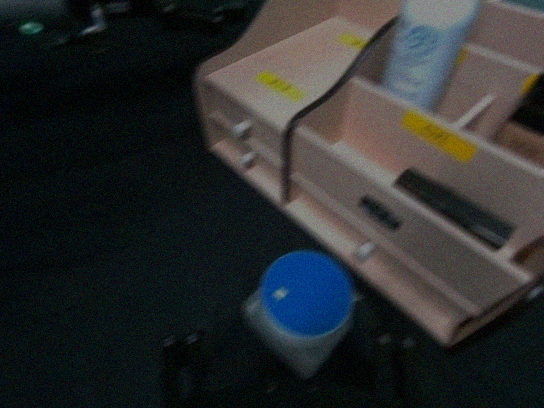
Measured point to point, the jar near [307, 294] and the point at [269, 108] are 6 inches apart.
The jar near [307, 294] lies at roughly 8 inches from the camera.
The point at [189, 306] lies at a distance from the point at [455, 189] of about 8 inches.
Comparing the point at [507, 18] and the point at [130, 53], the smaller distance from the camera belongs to the point at [507, 18].
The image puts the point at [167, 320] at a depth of 10 inches.
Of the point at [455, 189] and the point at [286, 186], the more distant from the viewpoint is the point at [286, 186].
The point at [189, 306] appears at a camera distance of 10 inches.
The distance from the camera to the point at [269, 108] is 10 inches.
